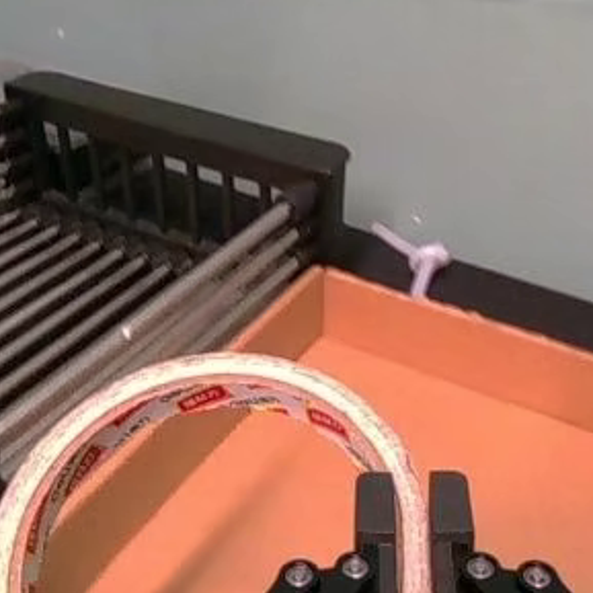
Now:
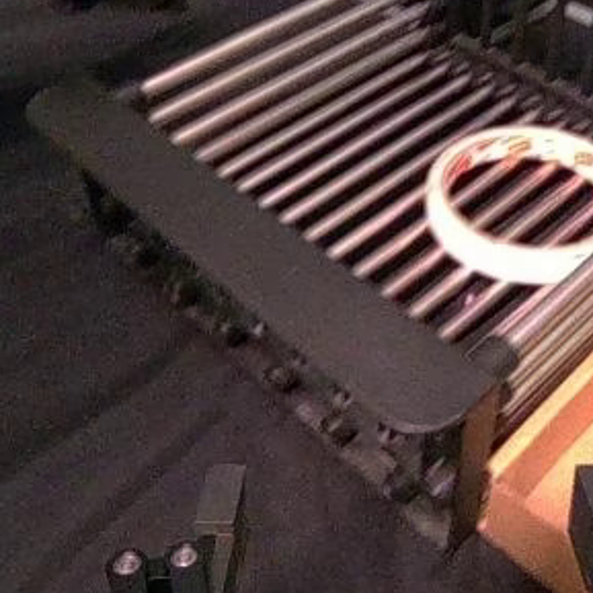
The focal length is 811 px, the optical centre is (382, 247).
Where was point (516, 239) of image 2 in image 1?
hidden
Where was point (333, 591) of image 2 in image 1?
out of view
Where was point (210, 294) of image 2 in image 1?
out of view
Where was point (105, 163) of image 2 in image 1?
out of view
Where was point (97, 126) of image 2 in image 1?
out of view
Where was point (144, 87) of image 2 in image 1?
out of view
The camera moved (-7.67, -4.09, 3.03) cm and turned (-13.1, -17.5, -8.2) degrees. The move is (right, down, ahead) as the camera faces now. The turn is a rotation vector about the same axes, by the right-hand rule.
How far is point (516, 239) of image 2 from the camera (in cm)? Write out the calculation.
Match in image 1: hidden, so can't triangulate
Depth: about 35.4 cm
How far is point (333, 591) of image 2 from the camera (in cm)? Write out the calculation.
Match in image 1: out of view, so can't triangulate
Depth: about 25.9 cm
